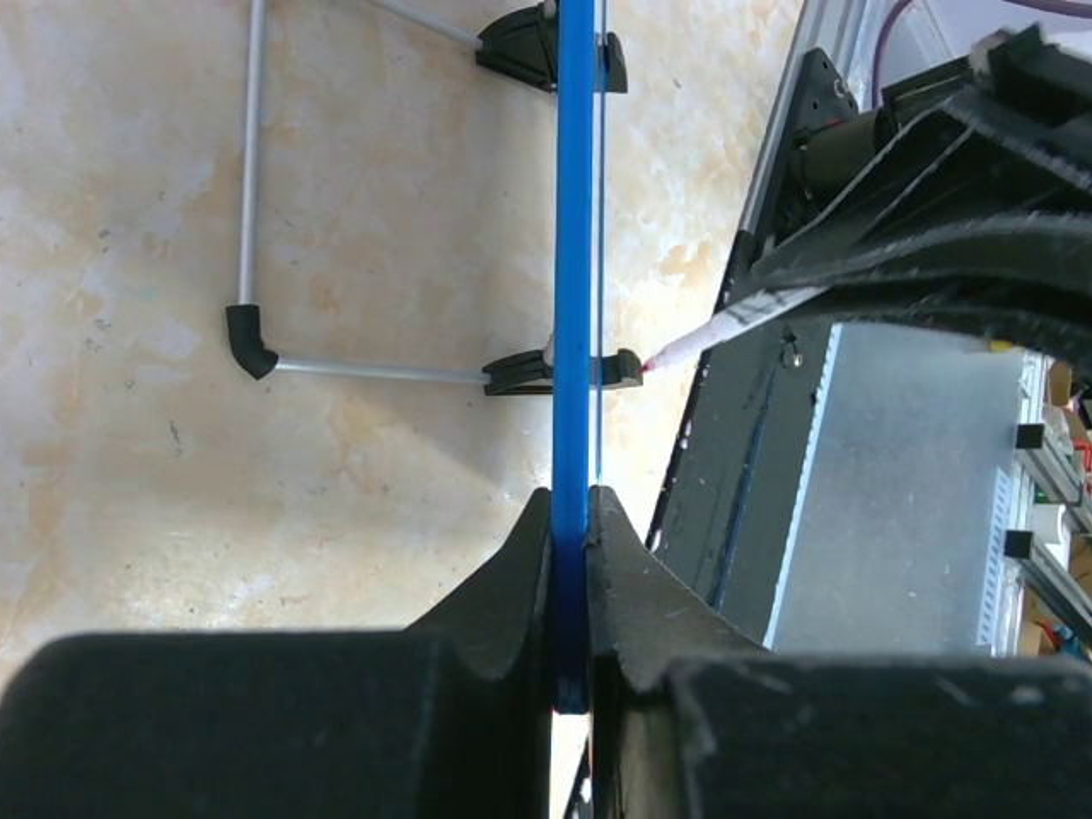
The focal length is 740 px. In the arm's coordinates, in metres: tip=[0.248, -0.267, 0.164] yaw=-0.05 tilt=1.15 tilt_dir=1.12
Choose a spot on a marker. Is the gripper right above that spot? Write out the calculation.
Marker: at (765, 306)
Going straight down, the gripper lands at: (296, 503)
Offset right in the image ≈ 0.121 m
Offset up in the image ≈ 0.070 m
Image right, in the arm's axes = (cos(yaw), sin(yaw)) = (cos(-0.05), sin(-0.05)) = (0.999, -0.050)
Image up, in the arm's axes = (-sin(yaw), cos(yaw)) = (0.050, 0.999)
Move = offset right · image right + offset up · image up = 0.121 · (0.999, -0.050) + 0.070 · (0.050, 0.999) = (0.124, 0.064) m
New position = tip + move = (0.248, -0.267) + (0.124, 0.064) = (0.372, -0.203) m
Distance to move = √(0.124² + 0.064²) = 0.140 m
Lined up (within 0.02 m)? 0.140 ≥ 0.02, so no
